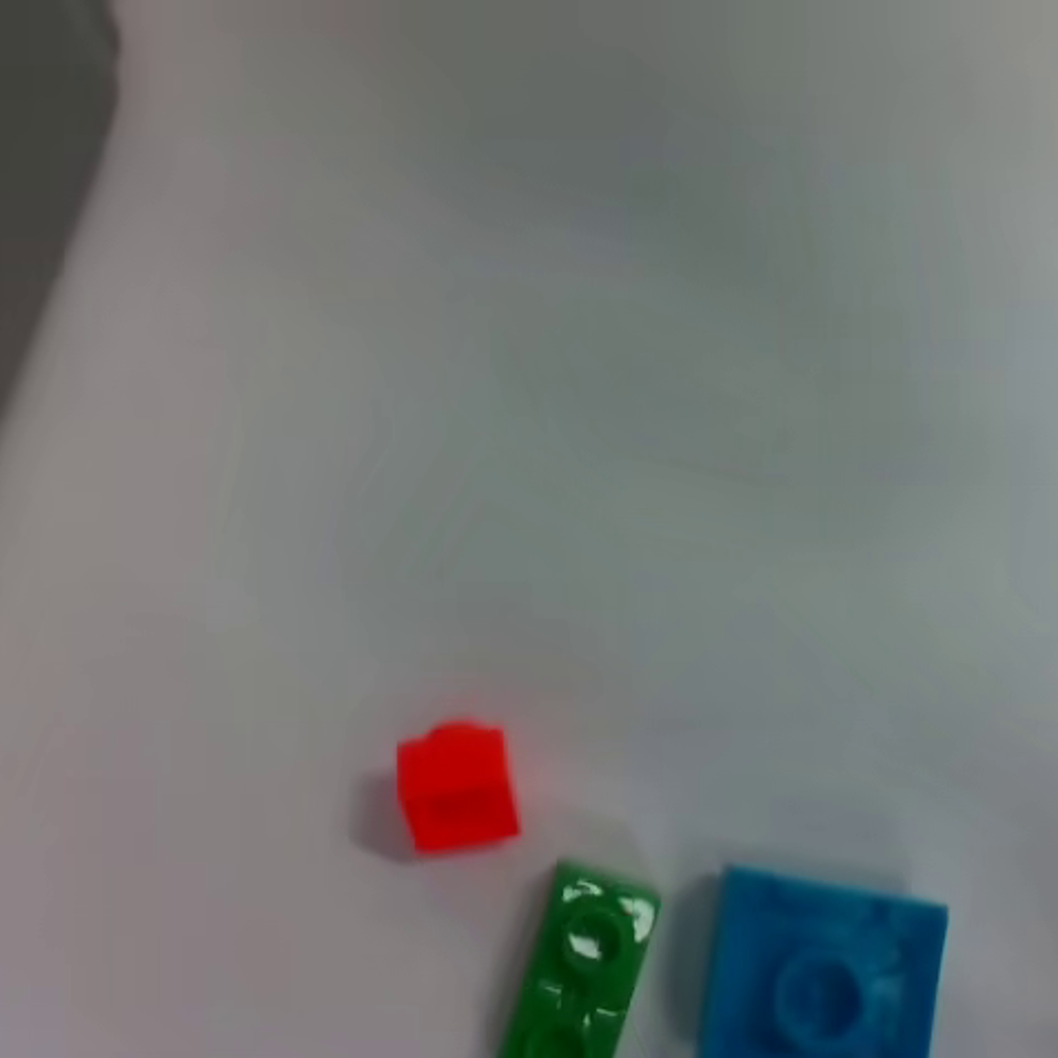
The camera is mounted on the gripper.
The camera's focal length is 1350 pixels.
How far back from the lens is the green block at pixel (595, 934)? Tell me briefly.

The z-distance from the camera to the green block at pixel (595, 934) is 19.3 centimeters.

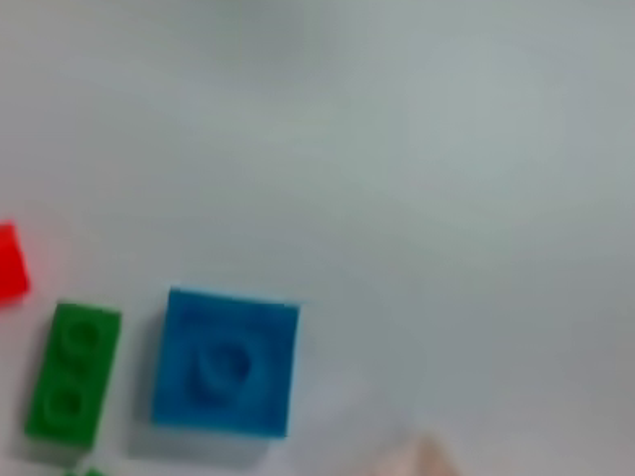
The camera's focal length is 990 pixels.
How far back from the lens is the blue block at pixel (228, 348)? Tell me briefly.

The z-distance from the camera to the blue block at pixel (228, 348) is 23.5 centimeters.

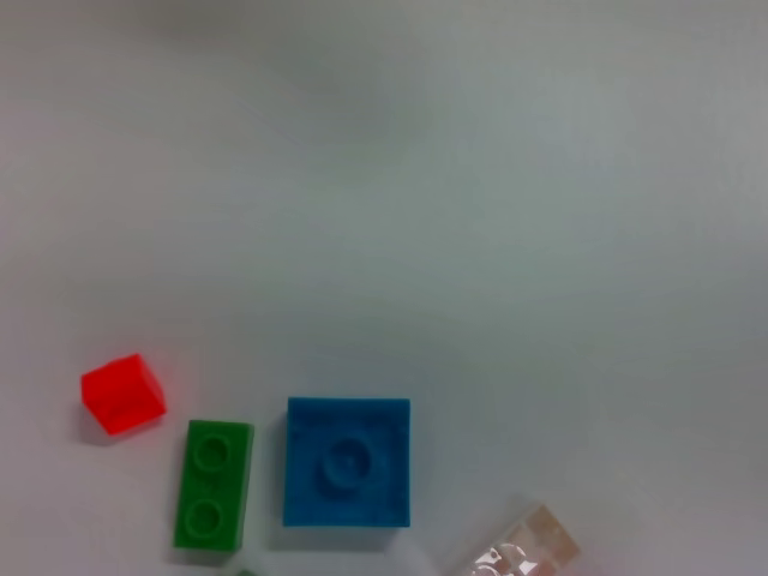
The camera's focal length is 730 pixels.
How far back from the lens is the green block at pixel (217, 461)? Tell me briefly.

The z-distance from the camera to the green block at pixel (217, 461) is 18.6 centimeters.

